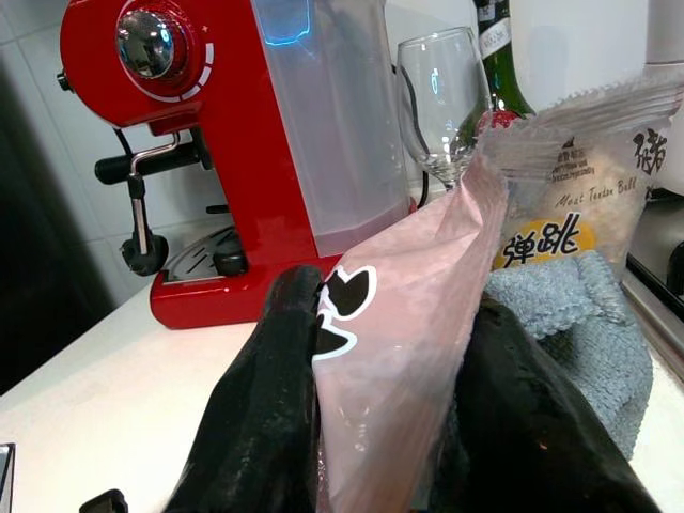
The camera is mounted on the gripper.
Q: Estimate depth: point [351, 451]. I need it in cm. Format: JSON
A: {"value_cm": 5.9}
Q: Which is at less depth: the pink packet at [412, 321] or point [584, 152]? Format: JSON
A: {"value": "pink packet at [412, 321]"}
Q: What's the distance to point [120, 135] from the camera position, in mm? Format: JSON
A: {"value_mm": 446}
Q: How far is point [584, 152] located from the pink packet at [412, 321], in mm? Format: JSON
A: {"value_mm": 60}
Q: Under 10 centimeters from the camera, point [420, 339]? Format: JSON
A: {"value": true}
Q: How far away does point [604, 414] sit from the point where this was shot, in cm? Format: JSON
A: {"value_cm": 8.2}
